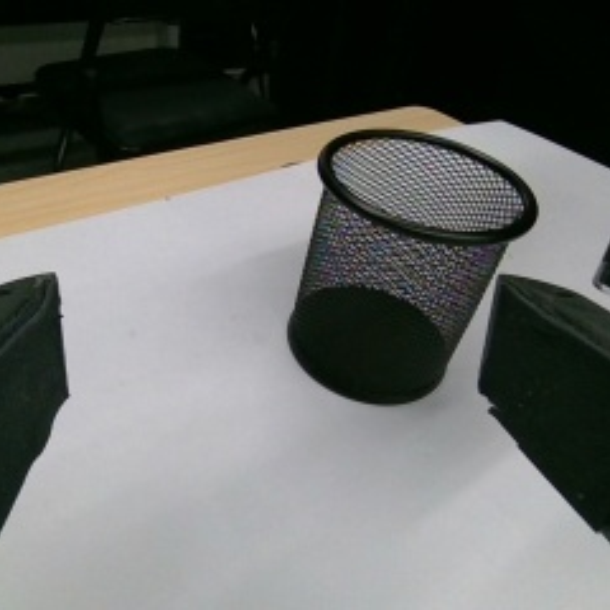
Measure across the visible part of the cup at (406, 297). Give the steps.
Real span ≈ 12.7 cm
Edge pixels: (387, 403), (436, 138)
Span in the image = √((436 − 387)² + (403 − 138)²) = 269 px
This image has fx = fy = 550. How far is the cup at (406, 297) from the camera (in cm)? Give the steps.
Distance = focal length × real span ÷ span in the image = 550 × 12.7 ÷ 269 = 26.0 cm
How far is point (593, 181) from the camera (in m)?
0.48
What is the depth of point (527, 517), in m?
0.22
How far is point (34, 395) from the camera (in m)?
0.09
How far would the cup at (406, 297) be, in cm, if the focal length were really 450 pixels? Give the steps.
Distance = focal length × real span ÷ span in the image = 450 × 12.7 ÷ 269 = 21.2 cm
